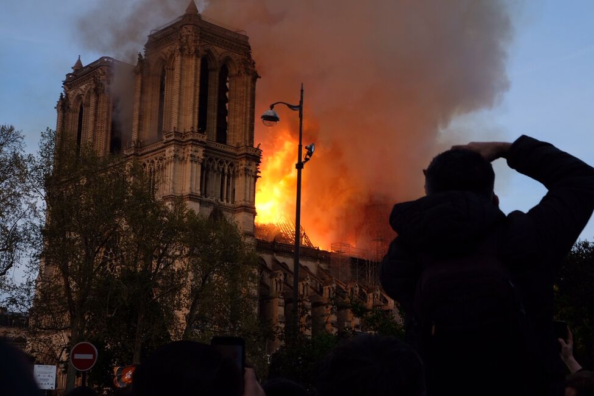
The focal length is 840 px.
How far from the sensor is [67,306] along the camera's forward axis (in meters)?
36.4

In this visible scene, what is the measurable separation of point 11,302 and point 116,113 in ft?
156

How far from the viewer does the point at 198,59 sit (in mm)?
69938

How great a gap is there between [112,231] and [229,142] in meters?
35.6

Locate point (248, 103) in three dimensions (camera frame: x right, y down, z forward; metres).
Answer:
(-4.11, -8.05, 72.19)

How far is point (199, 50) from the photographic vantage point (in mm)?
70000

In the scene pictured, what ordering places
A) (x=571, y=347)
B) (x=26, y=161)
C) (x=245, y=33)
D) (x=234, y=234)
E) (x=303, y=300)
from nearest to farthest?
(x=571, y=347)
(x=26, y=161)
(x=234, y=234)
(x=303, y=300)
(x=245, y=33)

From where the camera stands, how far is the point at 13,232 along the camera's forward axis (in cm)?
3303

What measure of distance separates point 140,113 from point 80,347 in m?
56.6

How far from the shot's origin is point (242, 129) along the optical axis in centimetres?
7219

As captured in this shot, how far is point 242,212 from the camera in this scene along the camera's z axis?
70.3 m

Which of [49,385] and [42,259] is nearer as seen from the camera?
[49,385]

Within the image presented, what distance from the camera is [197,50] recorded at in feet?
229

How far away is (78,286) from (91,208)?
3.38m

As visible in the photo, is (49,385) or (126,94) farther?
(126,94)

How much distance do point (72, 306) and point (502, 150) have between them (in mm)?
33551

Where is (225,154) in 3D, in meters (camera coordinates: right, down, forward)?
(-6.01, -3.68, 71.25)

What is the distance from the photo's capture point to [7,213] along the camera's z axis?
33.3 m

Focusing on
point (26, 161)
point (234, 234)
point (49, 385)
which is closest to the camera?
point (49, 385)

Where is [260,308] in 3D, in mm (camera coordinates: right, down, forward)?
(-3176, 9608, 73375)

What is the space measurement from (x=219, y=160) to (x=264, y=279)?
13.3 meters

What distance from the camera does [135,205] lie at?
1485 inches
